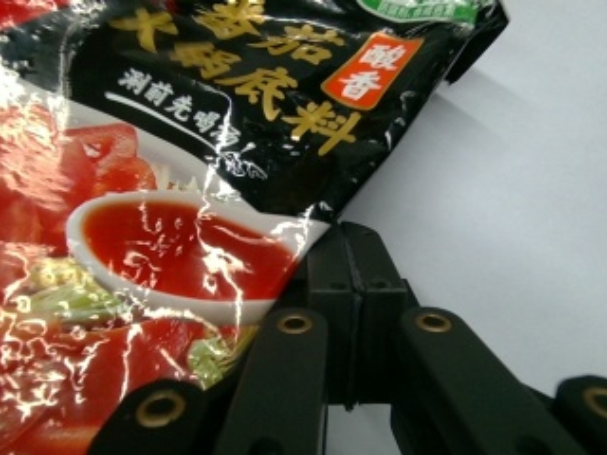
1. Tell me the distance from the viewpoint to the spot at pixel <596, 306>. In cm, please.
12.1
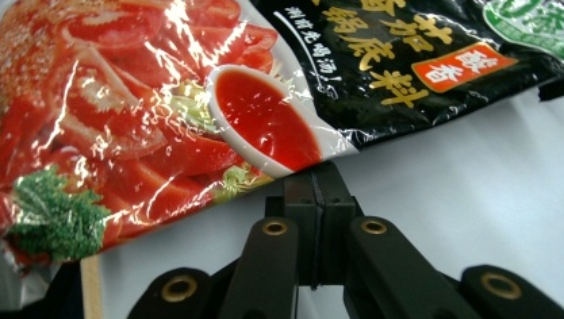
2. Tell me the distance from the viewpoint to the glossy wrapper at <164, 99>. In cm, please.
9.6
